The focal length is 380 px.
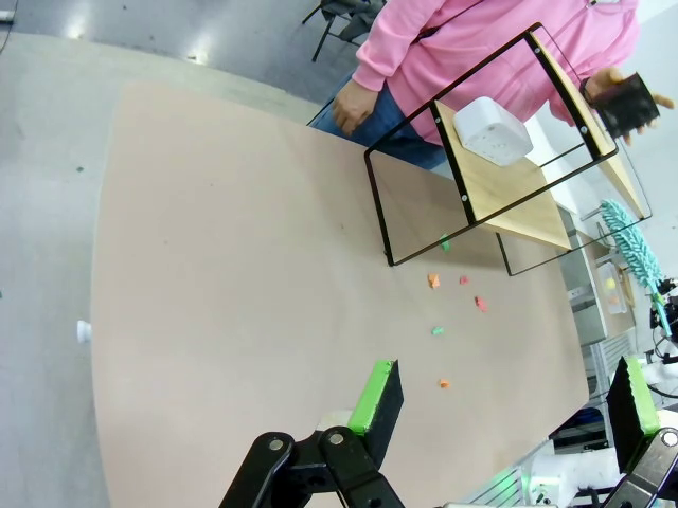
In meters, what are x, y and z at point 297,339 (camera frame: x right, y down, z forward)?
(-0.066, 0.087, 0.504)

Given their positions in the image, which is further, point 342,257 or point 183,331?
point 342,257

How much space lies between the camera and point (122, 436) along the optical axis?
289mm

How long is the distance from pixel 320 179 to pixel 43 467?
1008mm

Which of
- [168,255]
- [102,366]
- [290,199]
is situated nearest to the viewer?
[102,366]

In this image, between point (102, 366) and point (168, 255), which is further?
point (168, 255)

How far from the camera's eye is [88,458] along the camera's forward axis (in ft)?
2.59

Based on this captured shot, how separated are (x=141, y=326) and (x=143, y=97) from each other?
327 millimetres

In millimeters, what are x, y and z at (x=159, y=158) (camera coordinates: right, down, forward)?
(-244, -151, 443)

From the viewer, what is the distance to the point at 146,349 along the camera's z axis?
13.73 inches

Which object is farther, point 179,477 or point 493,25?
point 493,25

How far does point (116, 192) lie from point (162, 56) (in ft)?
4.69

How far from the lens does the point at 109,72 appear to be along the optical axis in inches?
48.30

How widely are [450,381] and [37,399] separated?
102.8 cm

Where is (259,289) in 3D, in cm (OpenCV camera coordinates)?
(-11.6, 2.0, 49.6)

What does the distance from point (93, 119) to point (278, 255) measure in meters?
1.17

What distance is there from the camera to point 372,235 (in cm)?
65.1

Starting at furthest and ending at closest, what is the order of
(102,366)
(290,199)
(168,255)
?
(290,199)
(168,255)
(102,366)

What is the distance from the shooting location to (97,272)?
13.10 inches

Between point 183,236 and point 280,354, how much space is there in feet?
0.63

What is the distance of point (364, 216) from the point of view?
0.66 meters

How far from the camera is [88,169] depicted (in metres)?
1.06

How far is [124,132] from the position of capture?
16.14 inches
